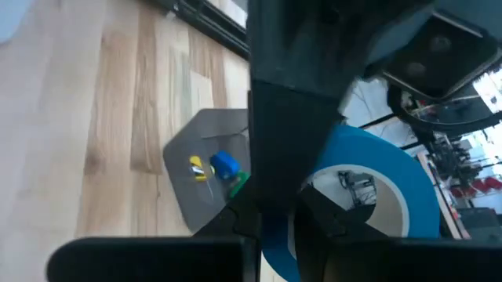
**Question:** What two moves in the plane normal to the approach direction would put the TCP in line with the blue tape roll near (x=356, y=148), in centimetres? Leave out the unit. Count right and up as positive.
**Answer:** [+2.3, +2.6]

